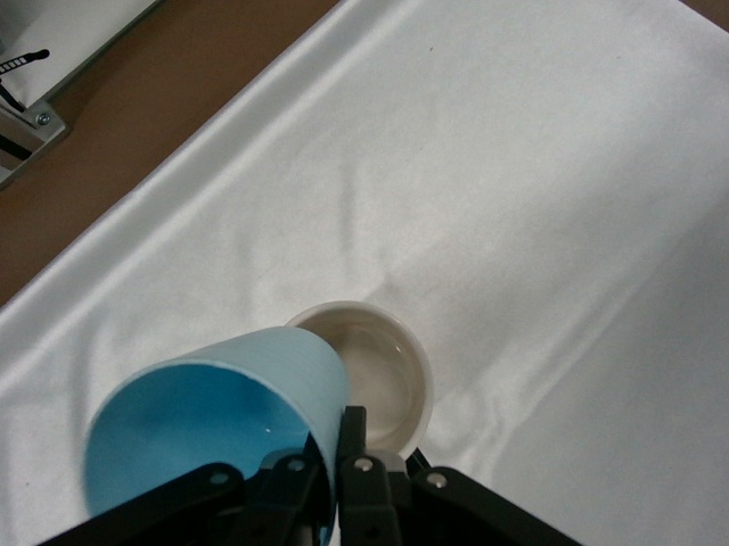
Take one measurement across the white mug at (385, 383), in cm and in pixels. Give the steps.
Actual span ≈ 8.5 cm
Edge pixels: (334, 303), (421, 439)
Span in pixels = √((421 - 334)² + (439 - 303)²) = 161 px
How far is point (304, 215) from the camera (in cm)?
34.6
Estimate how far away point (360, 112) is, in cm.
35.8
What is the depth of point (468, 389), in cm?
31.1
